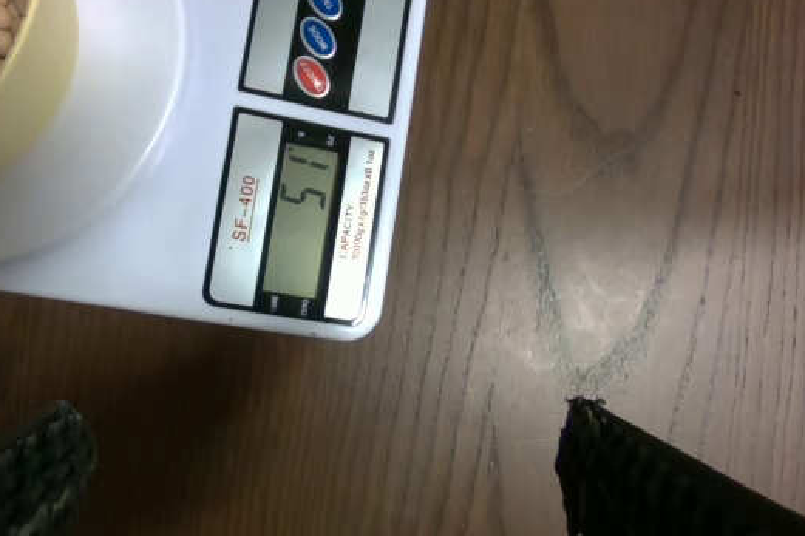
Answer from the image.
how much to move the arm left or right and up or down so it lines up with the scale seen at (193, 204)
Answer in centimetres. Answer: 4.4 centimeters left, then 1.5 centimeters up
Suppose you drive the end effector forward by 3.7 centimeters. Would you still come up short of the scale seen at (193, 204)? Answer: yes
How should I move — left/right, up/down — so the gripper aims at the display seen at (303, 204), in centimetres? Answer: 0.8 centimeters left, then 1.2 centimeters up
